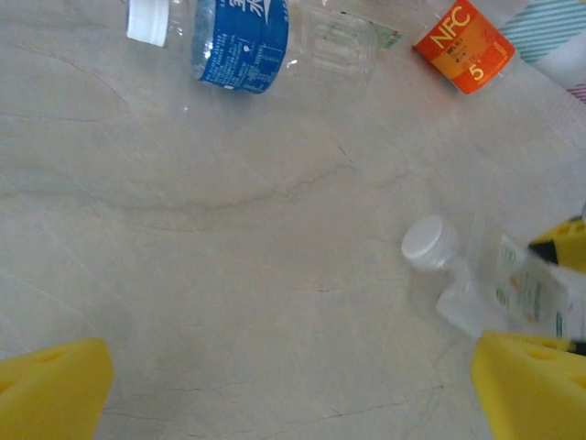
[request] How far is the orange NFC bottle at pixel (461, 46) from where the picture was taken? A rough figure will do. Write numbers in words.
[reply] three hundred thirty-five millimetres
[request] Should the arm shift up or down, in the image from its camera, to be aimed at the orange NFC bottle at pixel (461, 46)?
[reply] up
[request] How far does the TCP still need to travel forward to reach the level of the blue-label bottle at pixel (239, 41)? A rough figure will do. Write numbers in words.
[reply] one hundred sixty-one millimetres
[request] Gripper-to-blue-label bottle at pixel (239, 41) alignment offset, please. A rough figure will do. Write numbers in words.
[reply] left: twenty-eight millimetres, up: seventy-five millimetres
[request] What lateral correction lines the TCP up with the orange NFC bottle at pixel (461, 46)? A rough figure will do. Write numbers in words.
[reply] right: one hundred sixty-four millimetres
